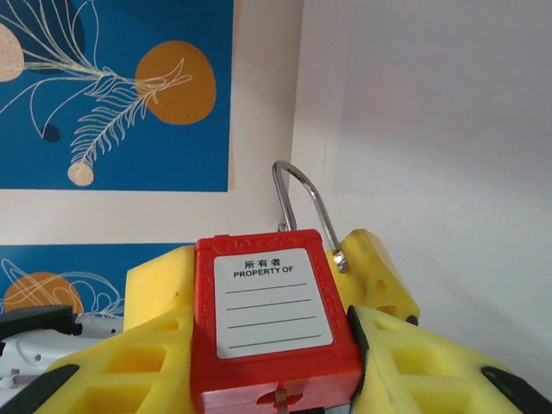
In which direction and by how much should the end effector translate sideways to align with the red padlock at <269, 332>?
Probably 0.2 centimetres to the left.
